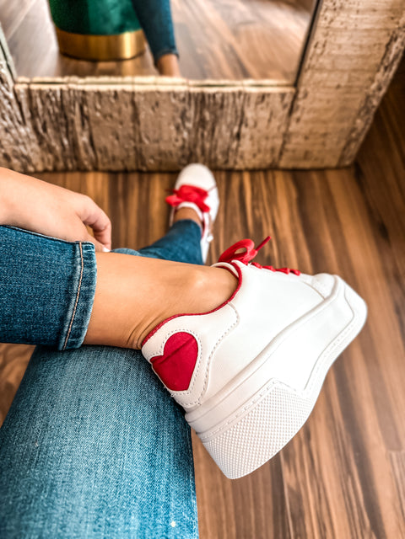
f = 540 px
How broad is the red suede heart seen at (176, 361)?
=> approx. 44 mm
